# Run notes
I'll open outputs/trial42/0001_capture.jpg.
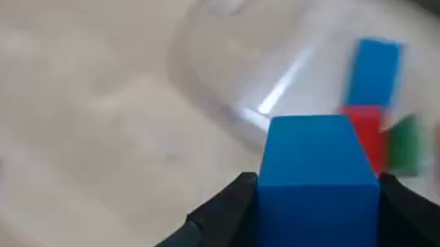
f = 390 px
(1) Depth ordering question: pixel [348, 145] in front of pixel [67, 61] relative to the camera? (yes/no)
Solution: Yes.
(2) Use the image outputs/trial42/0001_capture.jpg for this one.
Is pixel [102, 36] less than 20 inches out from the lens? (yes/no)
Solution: Yes.
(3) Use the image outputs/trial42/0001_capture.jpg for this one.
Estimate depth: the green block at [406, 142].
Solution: 8.8 inches.
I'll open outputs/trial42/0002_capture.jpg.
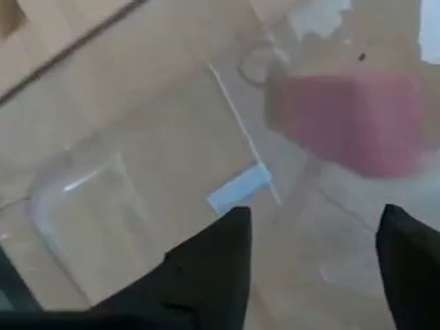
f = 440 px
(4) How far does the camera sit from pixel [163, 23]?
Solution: 7.3 inches.
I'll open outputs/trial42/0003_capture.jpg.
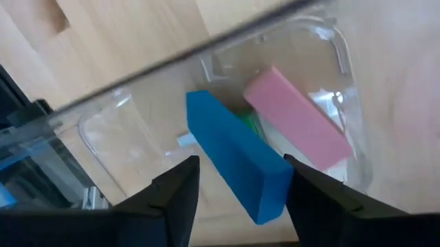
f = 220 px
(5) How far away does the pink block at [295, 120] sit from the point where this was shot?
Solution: 5.4 inches.
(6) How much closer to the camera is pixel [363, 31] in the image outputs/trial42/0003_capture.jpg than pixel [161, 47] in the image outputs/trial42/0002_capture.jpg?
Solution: 2.5 inches.
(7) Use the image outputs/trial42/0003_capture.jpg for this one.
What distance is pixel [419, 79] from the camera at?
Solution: 5.1 inches.
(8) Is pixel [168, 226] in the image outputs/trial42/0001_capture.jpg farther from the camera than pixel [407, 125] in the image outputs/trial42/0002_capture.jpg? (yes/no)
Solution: Yes.
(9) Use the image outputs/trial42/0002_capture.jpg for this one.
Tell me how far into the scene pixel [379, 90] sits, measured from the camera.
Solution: 6.4 inches.
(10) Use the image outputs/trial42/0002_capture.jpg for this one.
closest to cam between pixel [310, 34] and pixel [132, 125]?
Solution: Pixel [310, 34].
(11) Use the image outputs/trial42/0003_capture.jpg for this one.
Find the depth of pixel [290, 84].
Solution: 5.1 inches.
